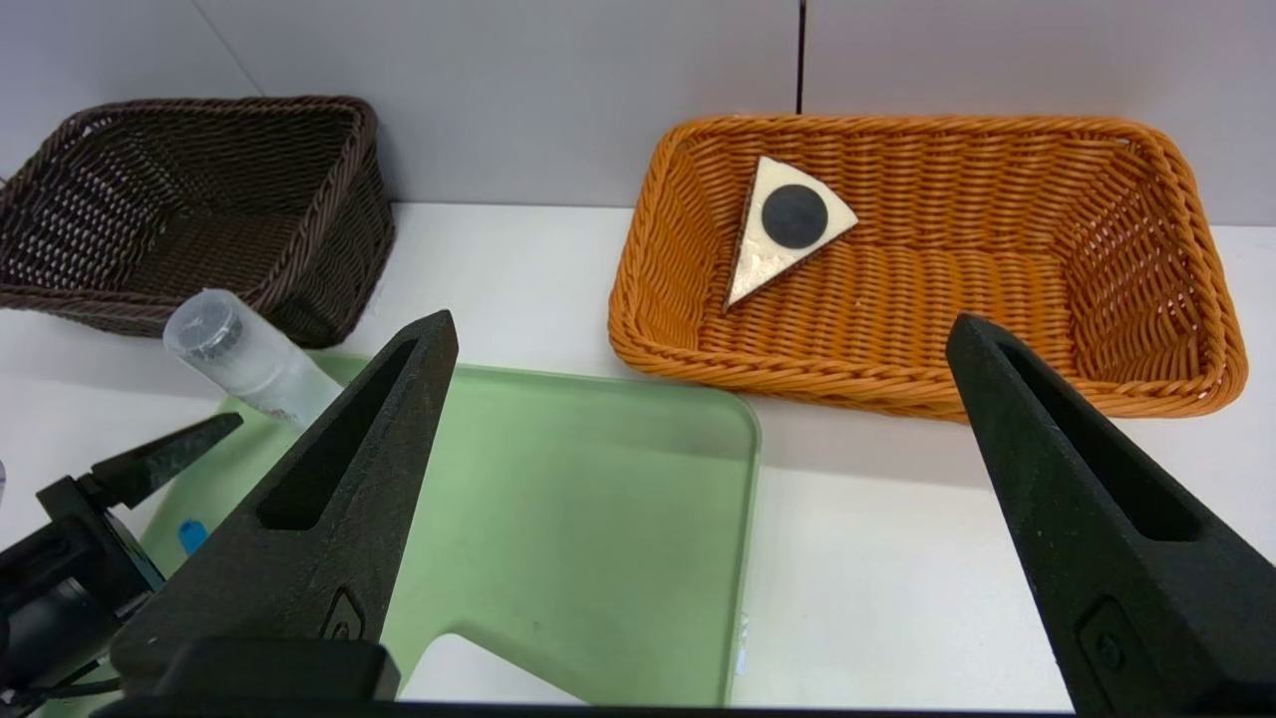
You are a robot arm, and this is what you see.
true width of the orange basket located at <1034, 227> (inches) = 7.1
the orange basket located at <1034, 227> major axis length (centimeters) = 29.8
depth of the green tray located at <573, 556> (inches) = 14.6
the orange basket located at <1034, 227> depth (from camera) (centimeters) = 41.2
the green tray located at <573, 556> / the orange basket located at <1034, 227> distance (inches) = 13.9
